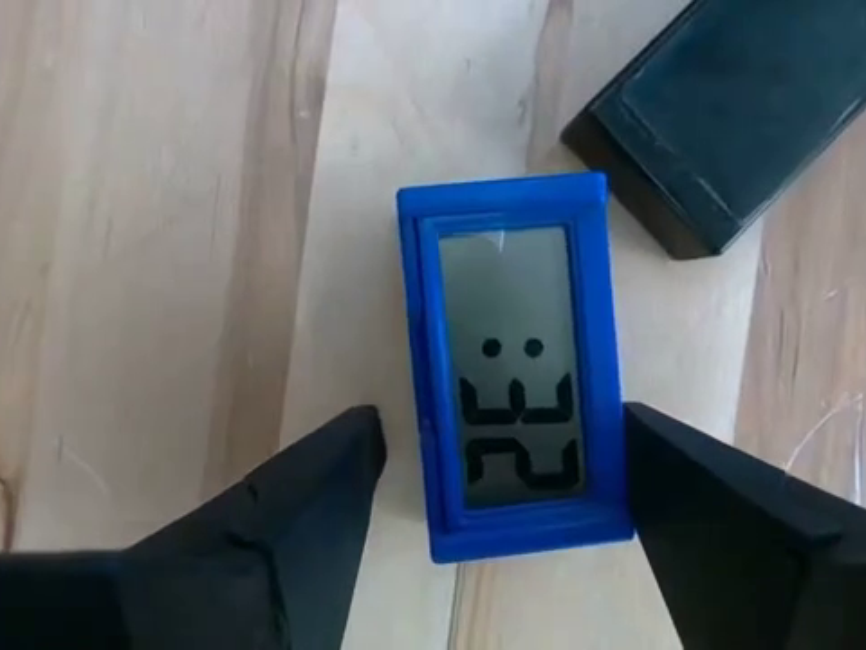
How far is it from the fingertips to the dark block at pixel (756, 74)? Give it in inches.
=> 2.7 in from the fingertips.
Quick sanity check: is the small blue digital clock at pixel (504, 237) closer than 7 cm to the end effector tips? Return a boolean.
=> True
